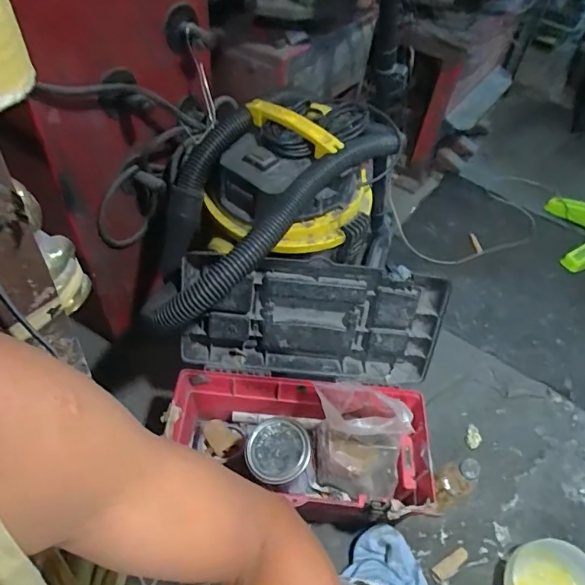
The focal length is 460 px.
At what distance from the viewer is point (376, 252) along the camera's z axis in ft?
4.207

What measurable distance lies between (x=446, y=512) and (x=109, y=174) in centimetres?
83.6

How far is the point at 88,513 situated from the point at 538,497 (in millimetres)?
911

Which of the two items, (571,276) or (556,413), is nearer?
(556,413)

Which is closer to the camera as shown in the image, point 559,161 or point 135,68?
point 135,68

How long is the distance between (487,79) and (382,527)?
1419 mm

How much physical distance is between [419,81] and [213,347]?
1.066 m

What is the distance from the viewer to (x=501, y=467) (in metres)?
0.902

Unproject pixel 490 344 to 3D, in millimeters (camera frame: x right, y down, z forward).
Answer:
(481, 128, 1115)

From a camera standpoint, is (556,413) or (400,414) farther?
(556,413)

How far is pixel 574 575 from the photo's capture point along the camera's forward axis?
74.2cm

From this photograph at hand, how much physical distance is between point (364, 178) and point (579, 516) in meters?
0.751

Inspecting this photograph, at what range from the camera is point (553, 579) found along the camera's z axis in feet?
2.446

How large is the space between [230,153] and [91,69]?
245 mm

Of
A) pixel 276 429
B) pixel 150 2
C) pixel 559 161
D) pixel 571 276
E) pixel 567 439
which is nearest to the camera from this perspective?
pixel 150 2

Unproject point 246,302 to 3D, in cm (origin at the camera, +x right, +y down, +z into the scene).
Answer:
(-7.7, 1.8, 75.8)

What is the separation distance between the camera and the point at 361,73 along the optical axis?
46.92 inches

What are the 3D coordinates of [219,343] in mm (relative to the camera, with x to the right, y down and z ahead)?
(-130, 90, 815)

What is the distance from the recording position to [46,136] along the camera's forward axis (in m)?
0.654

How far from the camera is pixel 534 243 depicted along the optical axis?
140.1 cm

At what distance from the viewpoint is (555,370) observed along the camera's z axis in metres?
1.052

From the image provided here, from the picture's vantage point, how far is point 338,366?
820 millimetres

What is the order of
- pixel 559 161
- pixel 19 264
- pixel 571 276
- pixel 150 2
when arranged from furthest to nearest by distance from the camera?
pixel 559 161 > pixel 571 276 > pixel 150 2 > pixel 19 264
